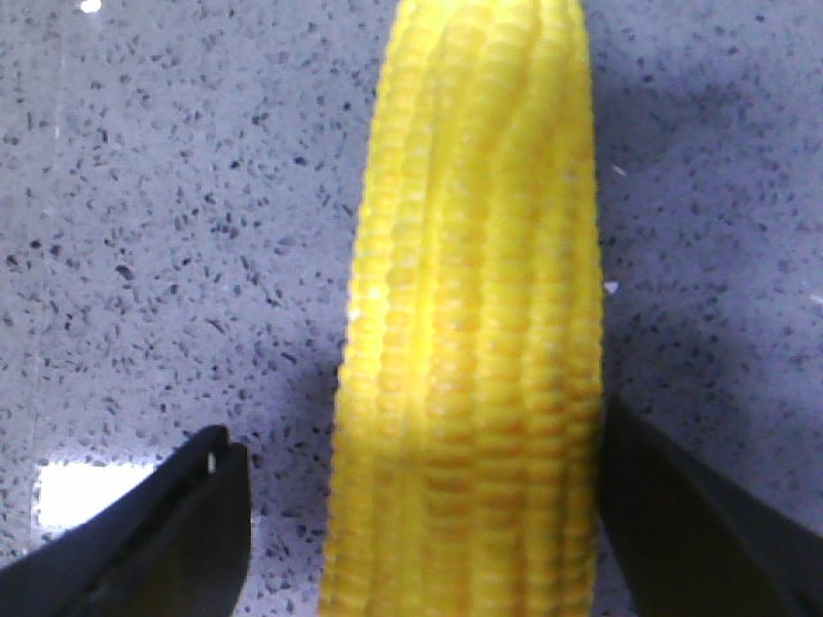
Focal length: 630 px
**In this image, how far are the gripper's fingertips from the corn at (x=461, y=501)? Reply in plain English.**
About 0.6 inches straight-line.

